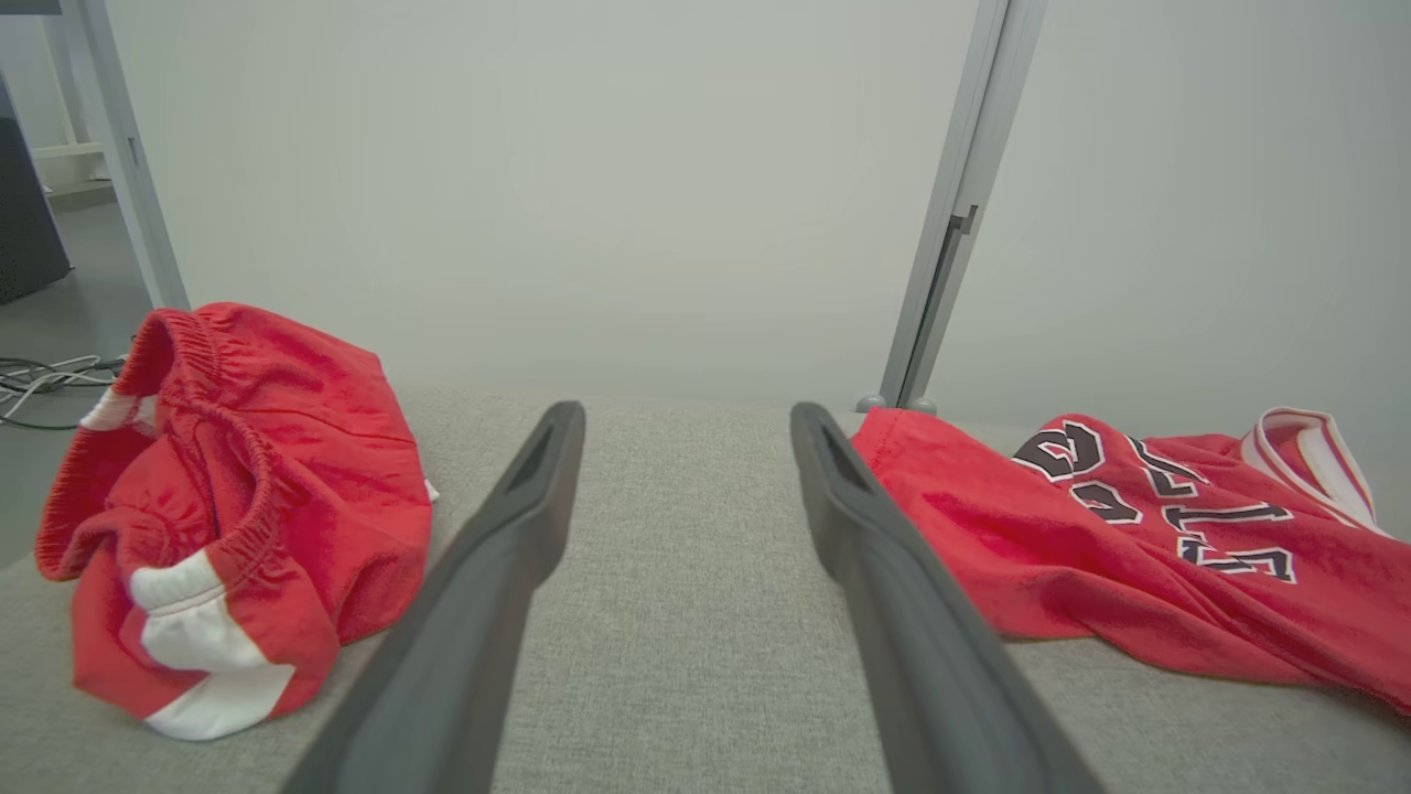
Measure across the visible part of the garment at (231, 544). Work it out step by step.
Physical size ≈ 17.1 cm
Opposite edges: (151, 725), (325, 334)
Size in pixels = √((325 − 151)² + (725 − 334)²) = 428 px
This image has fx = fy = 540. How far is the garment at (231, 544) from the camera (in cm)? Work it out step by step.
Distance = focal length × physical size / size in pixels = 540 × 17.1 / 428 = 21.6 cm
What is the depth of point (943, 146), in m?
0.60
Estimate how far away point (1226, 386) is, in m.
0.71
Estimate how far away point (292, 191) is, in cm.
66.1
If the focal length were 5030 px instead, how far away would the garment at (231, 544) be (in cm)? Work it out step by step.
Distance = focal length × physical size / size in pixels = 5030 × 17.1 / 428 = 201.0 cm
